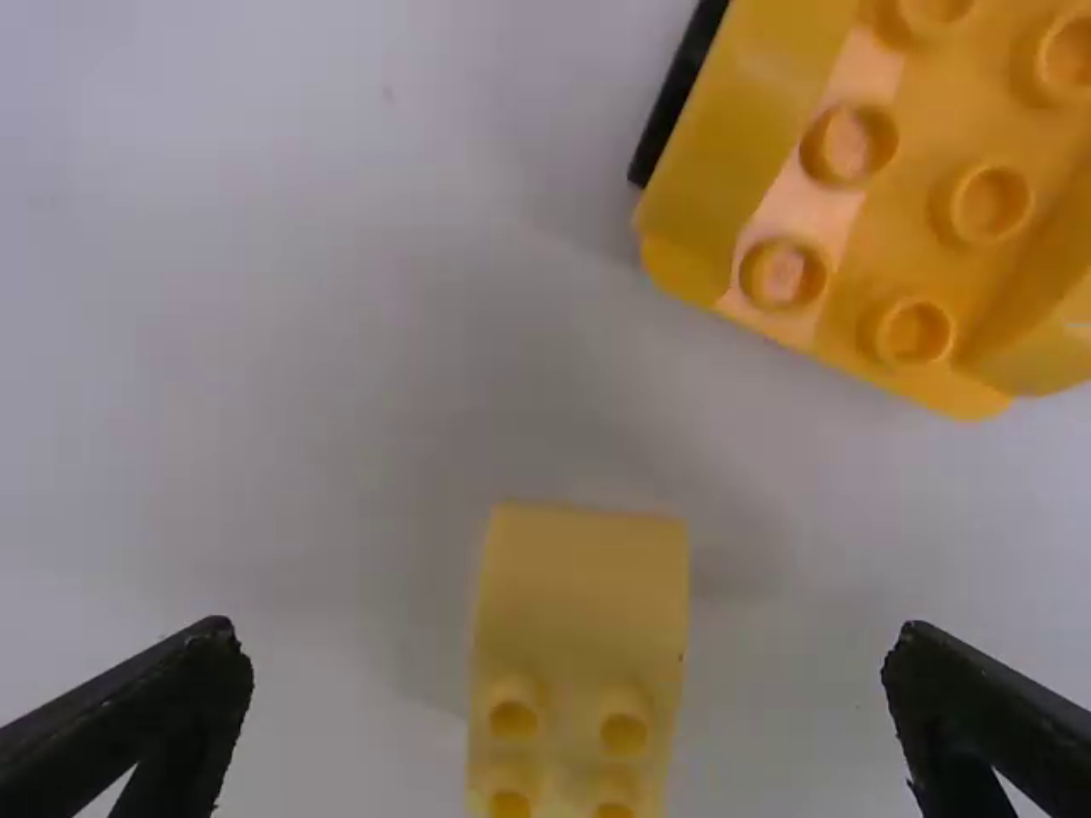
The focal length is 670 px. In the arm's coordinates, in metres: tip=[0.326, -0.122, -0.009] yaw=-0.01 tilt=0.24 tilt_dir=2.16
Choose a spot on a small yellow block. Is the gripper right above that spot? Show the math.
Small yellow block: pixel (585, 588)
Where the gripper would land: (563, 656)
Error right in the picture ≈ 0.003 m
Error up in the picture ≈ 0.010 m
Picture right, in the arm's axes = (cos(yaw), sin(yaw)) = (cos(-0.01), sin(-0.01)) = (1.000, -0.010)
Picture up, in the arm's axes = (-sin(yaw), cos(yaw)) = (0.010, 1.000)
Move = error right · picture right + error up · picture up = 0.003 · (1.000, -0.010) + 0.010 · (0.010, 1.000) = (0.003, 0.010) m
Target = tip + move = (0.326, -0.122) + (0.003, 0.010) = (0.329, -0.112) m
Distance to move = √(0.003² + 0.010²) = 0.010 m
Lined up (within 0.02 m)? 0.010 < 0.02, so yes
